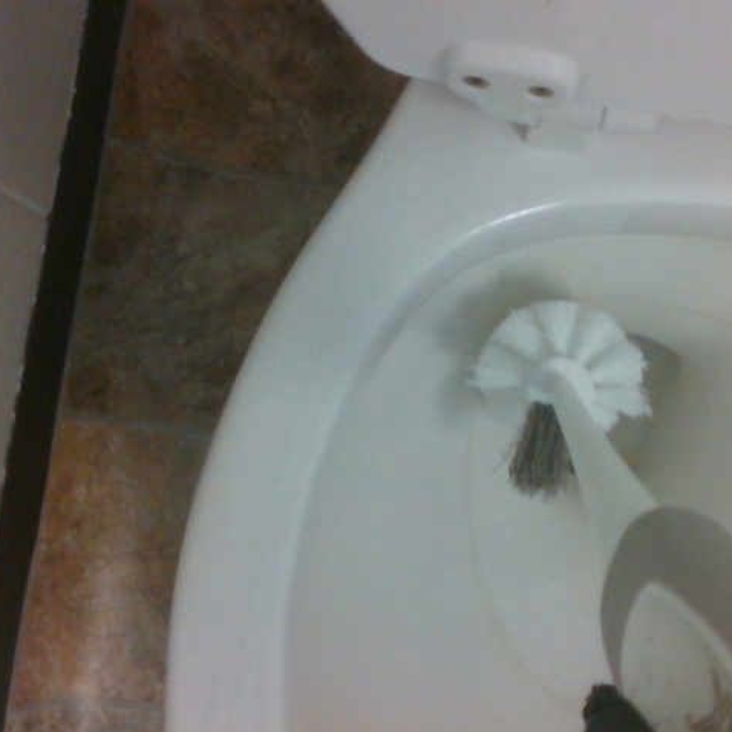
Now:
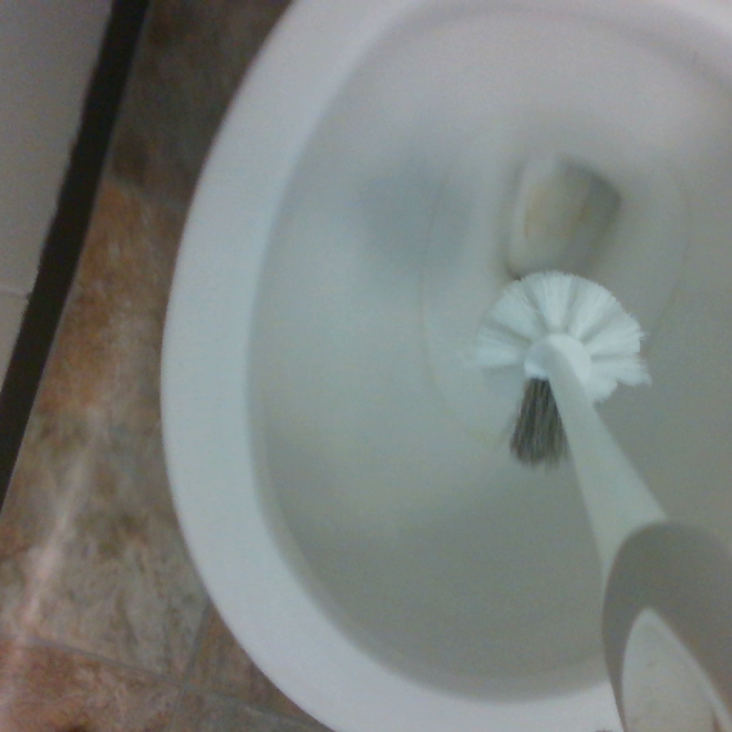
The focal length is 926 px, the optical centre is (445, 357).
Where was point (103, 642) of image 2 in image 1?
out of view
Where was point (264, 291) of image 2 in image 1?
[299, 689]
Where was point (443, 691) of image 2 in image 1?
out of view
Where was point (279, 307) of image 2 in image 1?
[318, 681]
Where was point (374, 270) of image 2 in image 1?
[425, 560]
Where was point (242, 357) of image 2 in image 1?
out of view
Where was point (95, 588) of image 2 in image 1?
out of view
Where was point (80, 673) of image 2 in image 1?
out of view
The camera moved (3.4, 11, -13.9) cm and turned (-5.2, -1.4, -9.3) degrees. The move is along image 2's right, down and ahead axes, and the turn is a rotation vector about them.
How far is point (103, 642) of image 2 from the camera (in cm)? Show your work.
Match in image 1: out of view, so can't triangulate
Depth by eye: about 83.3 cm
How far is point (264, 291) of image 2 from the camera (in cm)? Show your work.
Match in image 1: (299, 689)
Lens distortion: small
Corrected for the turn = (299, 689) rotated by (5.2, 1.4, 9.3) degrees = (282, 571)
Shift in y = 571 - 291 = 280 px
Pixels from centre = 571 - 357 = 214 px
Depth = (focal length * move down - pixels from centre * move ahead) / shift = (926 * 11 - 214 * (-13.9)) / 280 = (10186 - (-2974.6)) / 280 = 13160.6 / 280 = 47.0 cm
